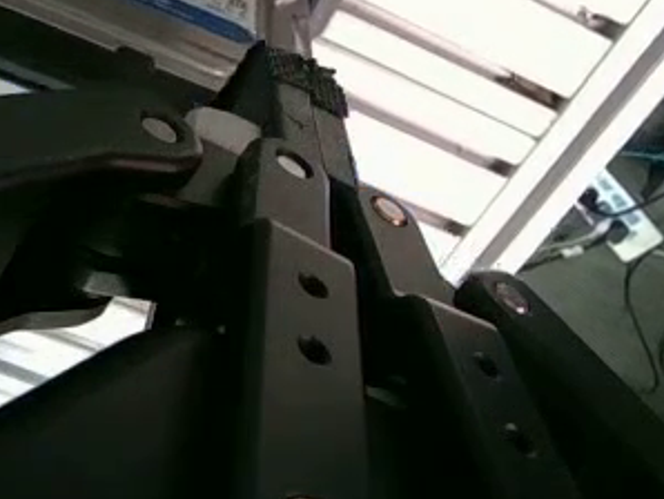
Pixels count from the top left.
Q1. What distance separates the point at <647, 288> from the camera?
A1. about 160.1 cm

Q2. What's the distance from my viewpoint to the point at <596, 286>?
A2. about 159.8 cm

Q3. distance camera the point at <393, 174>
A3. about 42.8 cm

